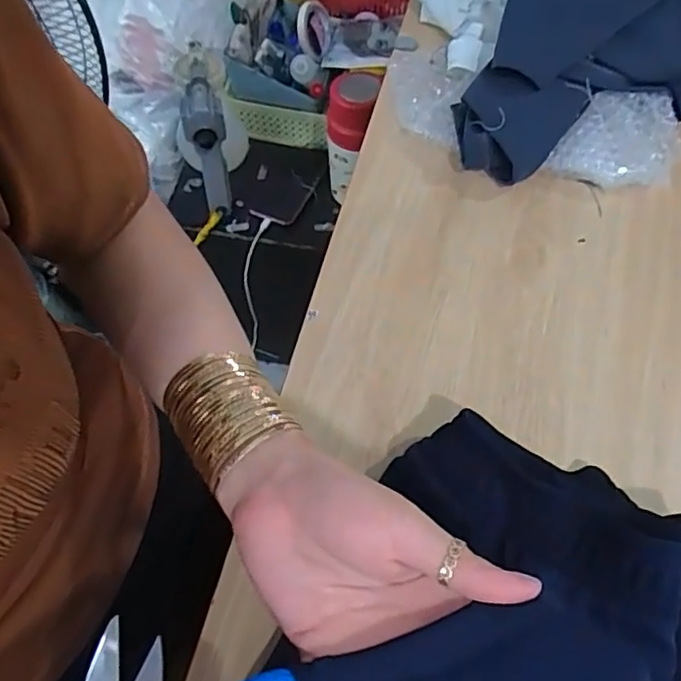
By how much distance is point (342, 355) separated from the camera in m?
0.45

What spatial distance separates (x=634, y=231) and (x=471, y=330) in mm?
182

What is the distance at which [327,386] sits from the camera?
1.431 ft

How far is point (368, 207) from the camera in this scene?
0.51 metres

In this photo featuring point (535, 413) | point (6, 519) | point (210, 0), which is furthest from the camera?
point (210, 0)

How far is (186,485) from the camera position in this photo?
48.2 centimetres

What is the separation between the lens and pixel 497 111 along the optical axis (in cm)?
49.8

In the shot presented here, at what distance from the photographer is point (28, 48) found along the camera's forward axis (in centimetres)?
22.9

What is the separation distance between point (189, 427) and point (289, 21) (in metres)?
0.97

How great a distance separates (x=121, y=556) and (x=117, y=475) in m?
0.05

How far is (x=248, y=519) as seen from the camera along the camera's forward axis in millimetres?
255

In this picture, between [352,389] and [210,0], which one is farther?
[210,0]

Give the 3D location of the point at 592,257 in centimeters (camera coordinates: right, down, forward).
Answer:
(21.6, -7.1, 49.5)

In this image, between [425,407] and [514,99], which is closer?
[425,407]

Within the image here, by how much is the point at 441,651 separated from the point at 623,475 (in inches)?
9.77

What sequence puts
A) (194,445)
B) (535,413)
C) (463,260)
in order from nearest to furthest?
(194,445)
(535,413)
(463,260)

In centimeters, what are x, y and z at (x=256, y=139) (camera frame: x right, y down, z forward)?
(-14.5, -35.4, 105.7)

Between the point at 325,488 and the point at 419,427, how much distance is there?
0.637 feet

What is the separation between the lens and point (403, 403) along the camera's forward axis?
43.3cm

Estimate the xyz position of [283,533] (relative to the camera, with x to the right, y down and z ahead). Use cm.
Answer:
(-2.3, 8.0, 24.7)

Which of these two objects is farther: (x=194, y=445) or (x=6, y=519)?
(x=194, y=445)

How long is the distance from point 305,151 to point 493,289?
0.66 meters

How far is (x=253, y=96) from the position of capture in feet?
3.27
